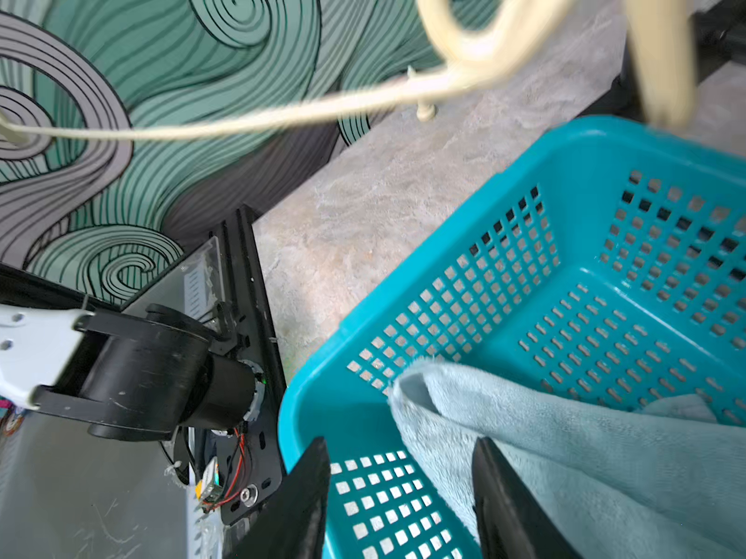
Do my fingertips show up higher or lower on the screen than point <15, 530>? higher
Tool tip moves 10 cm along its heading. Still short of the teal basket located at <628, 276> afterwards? yes
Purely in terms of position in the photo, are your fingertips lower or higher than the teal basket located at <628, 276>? lower
